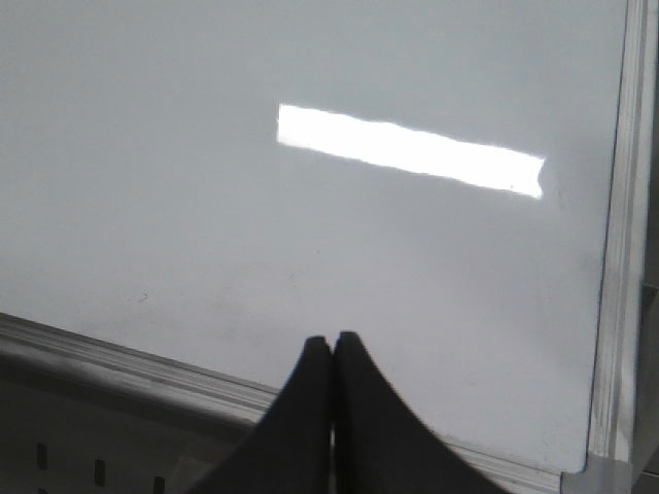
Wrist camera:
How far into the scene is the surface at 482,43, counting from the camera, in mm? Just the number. 300
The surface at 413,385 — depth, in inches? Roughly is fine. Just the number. 10
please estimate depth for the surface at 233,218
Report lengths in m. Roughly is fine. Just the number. 0.26
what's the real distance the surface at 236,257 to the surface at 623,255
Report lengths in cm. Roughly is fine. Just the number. 20
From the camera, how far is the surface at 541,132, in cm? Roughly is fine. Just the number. 29
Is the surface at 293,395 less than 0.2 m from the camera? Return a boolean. True
